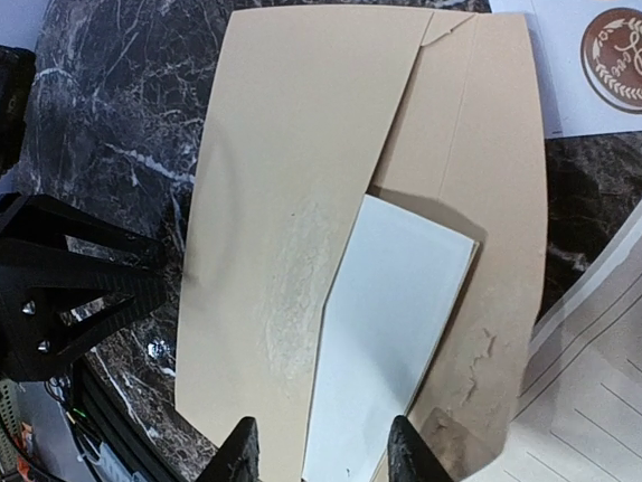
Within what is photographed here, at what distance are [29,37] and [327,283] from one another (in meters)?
0.460

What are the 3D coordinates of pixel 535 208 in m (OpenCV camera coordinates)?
(0.062, -0.009, 0.099)

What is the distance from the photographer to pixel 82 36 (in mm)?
242

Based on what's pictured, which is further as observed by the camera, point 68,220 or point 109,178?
point 109,178

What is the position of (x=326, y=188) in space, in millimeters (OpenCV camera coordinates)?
(2, -19, 136)

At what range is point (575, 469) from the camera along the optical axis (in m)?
0.096

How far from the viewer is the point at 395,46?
0.385ft

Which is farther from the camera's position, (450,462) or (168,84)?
(168,84)

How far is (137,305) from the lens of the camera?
6.20 inches

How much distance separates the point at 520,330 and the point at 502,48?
0.086m

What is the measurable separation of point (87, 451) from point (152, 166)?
1.063 ft

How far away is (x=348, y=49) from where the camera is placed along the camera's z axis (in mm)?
126

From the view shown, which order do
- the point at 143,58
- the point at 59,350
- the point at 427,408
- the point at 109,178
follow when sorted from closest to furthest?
the point at 427,408
the point at 59,350
the point at 143,58
the point at 109,178

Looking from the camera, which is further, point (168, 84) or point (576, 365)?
point (168, 84)

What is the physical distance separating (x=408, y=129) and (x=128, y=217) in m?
0.172

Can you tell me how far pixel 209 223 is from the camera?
169 mm

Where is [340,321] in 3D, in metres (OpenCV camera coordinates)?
(0.007, 0.029, 0.136)

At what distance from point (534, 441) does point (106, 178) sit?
0.266m

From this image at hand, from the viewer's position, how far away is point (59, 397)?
31.1cm

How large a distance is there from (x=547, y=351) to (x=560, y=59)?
0.292ft

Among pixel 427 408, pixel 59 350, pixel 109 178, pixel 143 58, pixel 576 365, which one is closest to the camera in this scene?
pixel 576 365

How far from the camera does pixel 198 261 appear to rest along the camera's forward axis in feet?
0.576

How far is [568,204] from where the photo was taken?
96mm
